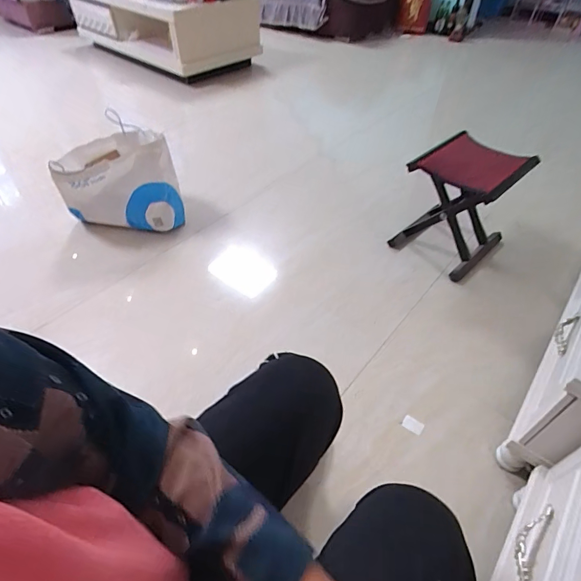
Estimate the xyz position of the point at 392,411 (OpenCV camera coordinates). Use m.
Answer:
(0.252, 0.301, 0.953)

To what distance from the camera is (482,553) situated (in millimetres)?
747

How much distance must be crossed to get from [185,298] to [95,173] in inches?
22.43

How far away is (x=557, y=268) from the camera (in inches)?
56.72

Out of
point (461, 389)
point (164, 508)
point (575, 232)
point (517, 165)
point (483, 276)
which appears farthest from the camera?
point (575, 232)

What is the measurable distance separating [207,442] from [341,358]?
733 mm

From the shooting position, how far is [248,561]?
27.4cm

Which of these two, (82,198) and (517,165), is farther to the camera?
(82,198)

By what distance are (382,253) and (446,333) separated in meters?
0.39

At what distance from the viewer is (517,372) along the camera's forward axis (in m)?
1.02

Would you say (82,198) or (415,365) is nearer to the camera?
(415,365)

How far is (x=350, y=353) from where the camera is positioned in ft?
3.46

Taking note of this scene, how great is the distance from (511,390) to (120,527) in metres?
0.99

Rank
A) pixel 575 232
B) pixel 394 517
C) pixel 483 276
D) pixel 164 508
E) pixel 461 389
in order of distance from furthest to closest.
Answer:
pixel 575 232, pixel 483 276, pixel 461 389, pixel 394 517, pixel 164 508

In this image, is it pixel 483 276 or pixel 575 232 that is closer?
pixel 483 276

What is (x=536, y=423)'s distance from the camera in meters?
0.73

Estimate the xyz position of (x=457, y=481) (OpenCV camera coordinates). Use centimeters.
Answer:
(36.9, 42.1, 84.4)

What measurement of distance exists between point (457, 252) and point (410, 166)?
0.37m

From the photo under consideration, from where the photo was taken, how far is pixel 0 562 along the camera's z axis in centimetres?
18.3

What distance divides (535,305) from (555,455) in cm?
59.7

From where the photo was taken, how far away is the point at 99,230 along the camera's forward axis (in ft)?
4.83

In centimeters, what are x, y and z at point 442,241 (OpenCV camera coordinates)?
(54.8, -17.8, 138.1)

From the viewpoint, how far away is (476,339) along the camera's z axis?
1.11 meters
